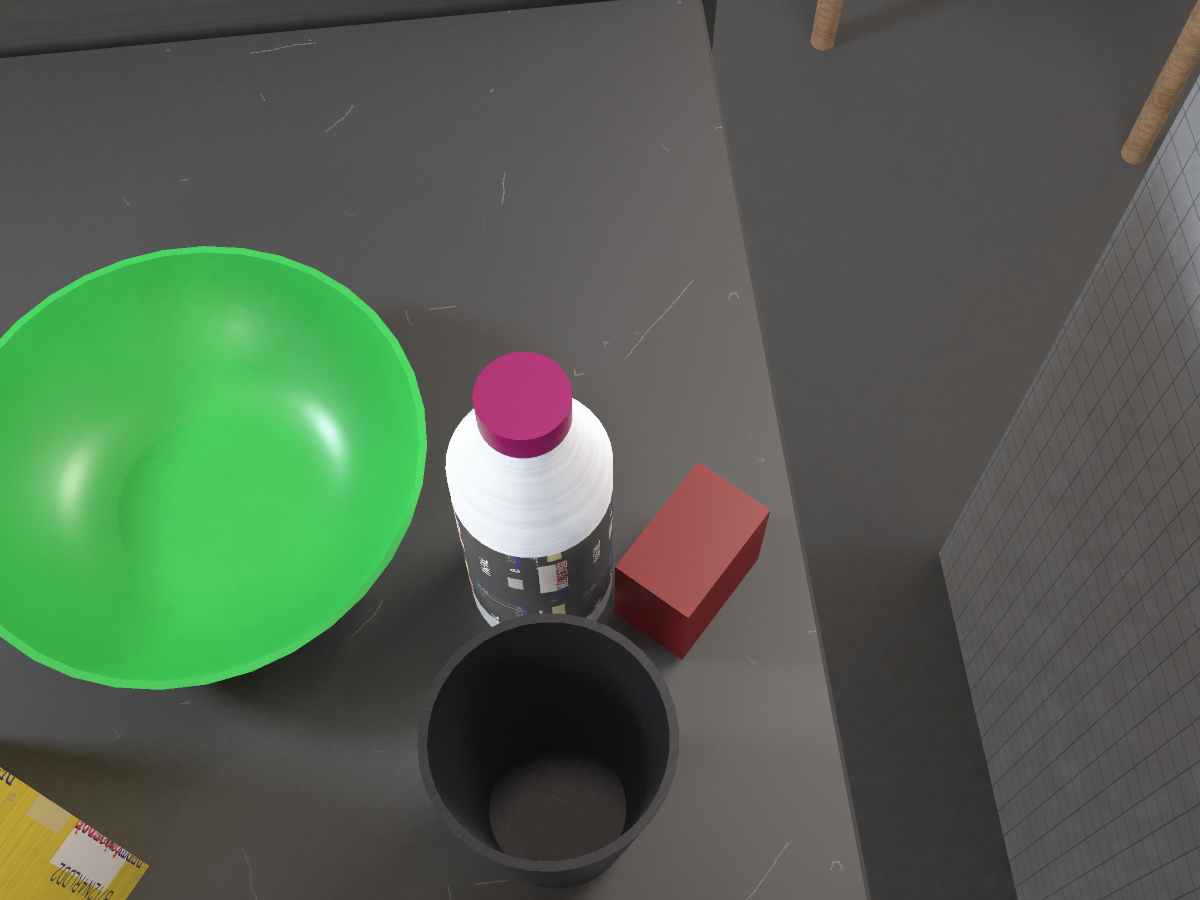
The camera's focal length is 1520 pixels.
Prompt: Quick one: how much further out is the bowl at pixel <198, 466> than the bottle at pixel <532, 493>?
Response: 0.141 m

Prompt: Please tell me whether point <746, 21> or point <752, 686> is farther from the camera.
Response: point <746, 21>

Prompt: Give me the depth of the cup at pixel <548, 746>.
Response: 0.569 m

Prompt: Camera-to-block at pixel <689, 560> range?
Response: 0.551 m

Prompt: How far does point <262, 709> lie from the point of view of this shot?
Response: 0.579 m

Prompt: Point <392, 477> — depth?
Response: 0.590 m

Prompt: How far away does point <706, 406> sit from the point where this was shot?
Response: 0.634 m

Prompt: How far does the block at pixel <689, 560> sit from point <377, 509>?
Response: 0.127 m

